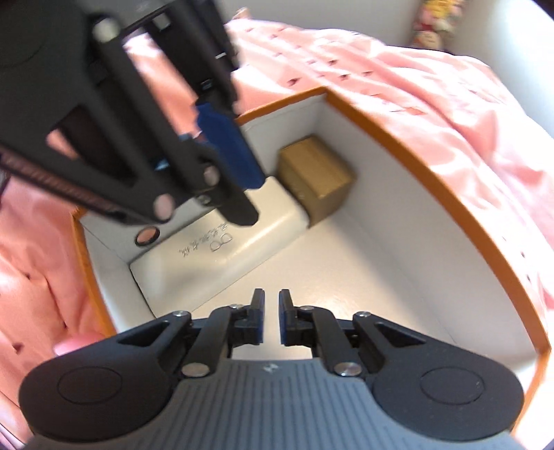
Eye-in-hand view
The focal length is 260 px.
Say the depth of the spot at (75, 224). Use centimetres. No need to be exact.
Close to 13 centimetres.
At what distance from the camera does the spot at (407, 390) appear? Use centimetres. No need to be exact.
The camera is 4 centimetres from the spot at (407, 390).
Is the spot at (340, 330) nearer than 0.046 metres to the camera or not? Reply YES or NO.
NO
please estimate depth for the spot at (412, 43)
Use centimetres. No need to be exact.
I'd say 128 centimetres.
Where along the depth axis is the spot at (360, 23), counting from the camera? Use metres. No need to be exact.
That's 1.11 metres.
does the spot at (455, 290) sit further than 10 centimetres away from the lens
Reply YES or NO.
YES
